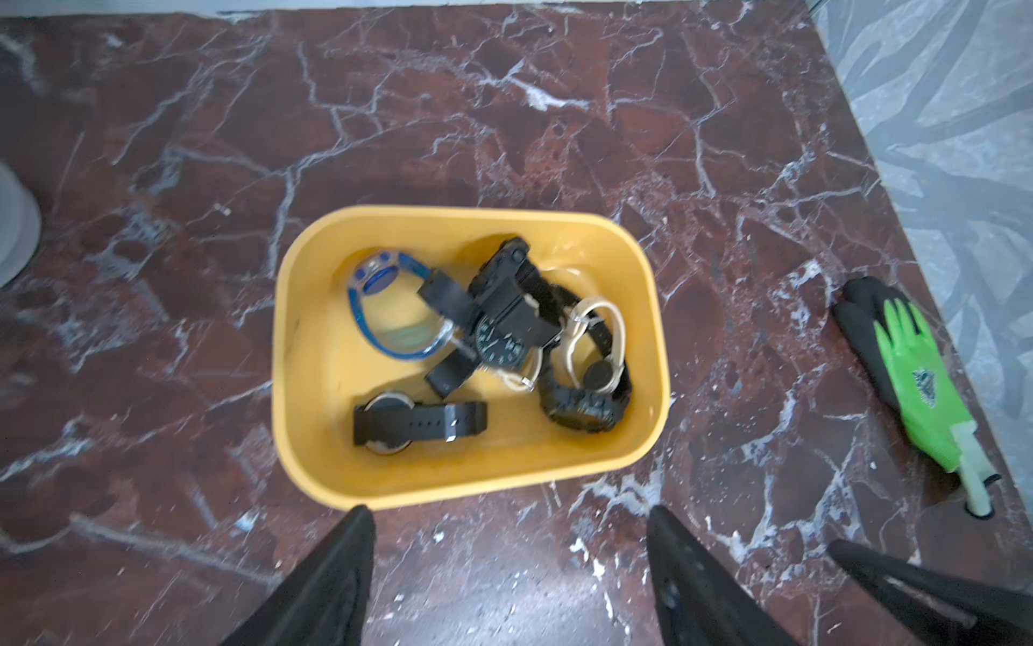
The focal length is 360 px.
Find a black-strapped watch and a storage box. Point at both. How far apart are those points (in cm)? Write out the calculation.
Black-strapped watch: pixel (393, 422), depth ~ 24.2 cm
Storage box: pixel (331, 373), depth ~ 25.6 cm
Difference in the image plane ~ 5.6 cm
Depth difference = 25.6 - 24.2 = 1.4 cm
Total distance = sqrt(difference in the image plane**2 + depth difference**2) = sqrt(5.6**2 + 1.4**2) = 5.8 cm
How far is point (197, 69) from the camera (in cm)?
27.6
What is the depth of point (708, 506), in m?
0.316
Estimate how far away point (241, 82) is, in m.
0.283
